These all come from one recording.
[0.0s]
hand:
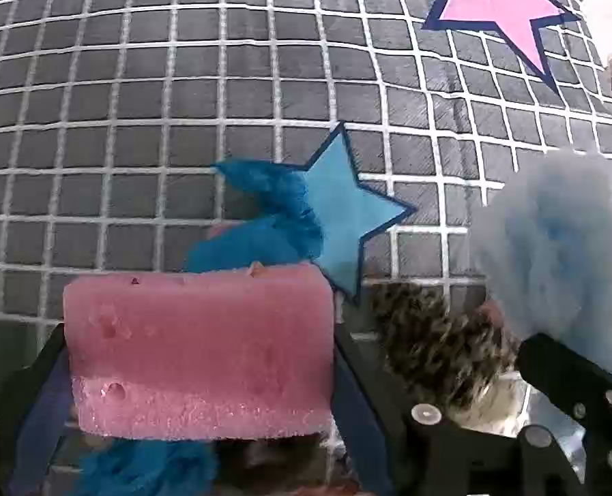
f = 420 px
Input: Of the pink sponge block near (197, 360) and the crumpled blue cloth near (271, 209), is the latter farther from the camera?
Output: Yes
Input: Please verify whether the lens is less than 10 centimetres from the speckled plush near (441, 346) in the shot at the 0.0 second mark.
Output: No
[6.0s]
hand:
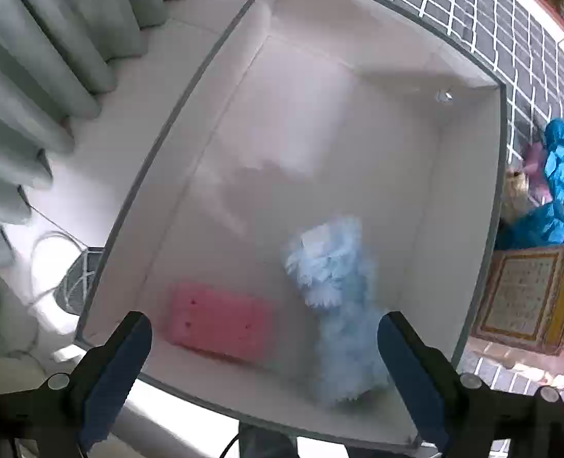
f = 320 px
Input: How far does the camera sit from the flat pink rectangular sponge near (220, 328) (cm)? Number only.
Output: 21.1
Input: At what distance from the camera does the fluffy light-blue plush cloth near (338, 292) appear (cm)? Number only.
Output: 20.8
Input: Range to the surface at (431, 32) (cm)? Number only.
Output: 18.9
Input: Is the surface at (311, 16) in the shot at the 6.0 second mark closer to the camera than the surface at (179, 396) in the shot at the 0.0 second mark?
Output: No
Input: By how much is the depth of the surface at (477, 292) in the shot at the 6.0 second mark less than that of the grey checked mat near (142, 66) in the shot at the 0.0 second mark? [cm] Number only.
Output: 13.4
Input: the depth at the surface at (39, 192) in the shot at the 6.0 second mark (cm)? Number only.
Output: 70.3
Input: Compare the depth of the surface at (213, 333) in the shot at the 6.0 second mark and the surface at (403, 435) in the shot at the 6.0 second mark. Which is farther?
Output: surface at (213, 333) in the shot at the 6.0 second mark
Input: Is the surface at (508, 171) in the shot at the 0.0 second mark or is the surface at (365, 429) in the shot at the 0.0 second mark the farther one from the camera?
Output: surface at (508, 171) in the shot at the 0.0 second mark
